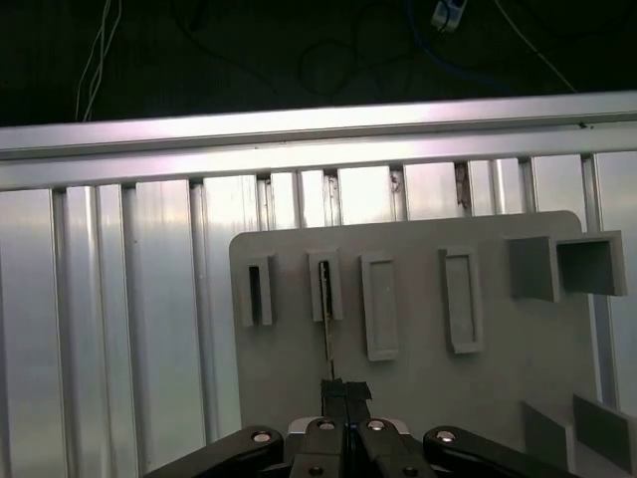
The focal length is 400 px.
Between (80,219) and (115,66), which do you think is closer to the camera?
(80,219)

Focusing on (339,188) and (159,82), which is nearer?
(339,188)

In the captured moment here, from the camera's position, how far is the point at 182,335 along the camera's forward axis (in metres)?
0.228

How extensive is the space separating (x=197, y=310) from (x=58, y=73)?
1.169m

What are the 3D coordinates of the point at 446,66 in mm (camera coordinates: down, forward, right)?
(-502, 1101, 364)

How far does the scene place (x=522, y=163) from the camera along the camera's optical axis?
243 mm

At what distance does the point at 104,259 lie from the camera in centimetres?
22.8

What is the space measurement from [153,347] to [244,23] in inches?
43.25

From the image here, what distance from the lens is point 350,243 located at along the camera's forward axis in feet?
0.741

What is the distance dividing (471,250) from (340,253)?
2.85 inches

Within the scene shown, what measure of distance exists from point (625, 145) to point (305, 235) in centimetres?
20.7

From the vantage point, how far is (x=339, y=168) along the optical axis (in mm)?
237

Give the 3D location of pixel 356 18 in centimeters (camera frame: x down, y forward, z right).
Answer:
(-63.4, 109.6, 11.2)

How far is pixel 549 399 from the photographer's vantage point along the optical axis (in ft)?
0.744

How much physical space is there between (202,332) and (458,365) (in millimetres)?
149

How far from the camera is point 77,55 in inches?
42.15

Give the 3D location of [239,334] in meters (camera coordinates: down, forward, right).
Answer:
(0.051, 0.223, -0.044)

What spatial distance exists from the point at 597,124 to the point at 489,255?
0.112 m

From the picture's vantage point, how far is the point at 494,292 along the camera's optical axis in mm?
228

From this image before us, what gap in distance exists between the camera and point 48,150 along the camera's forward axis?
229 millimetres

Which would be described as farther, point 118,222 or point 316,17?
point 316,17
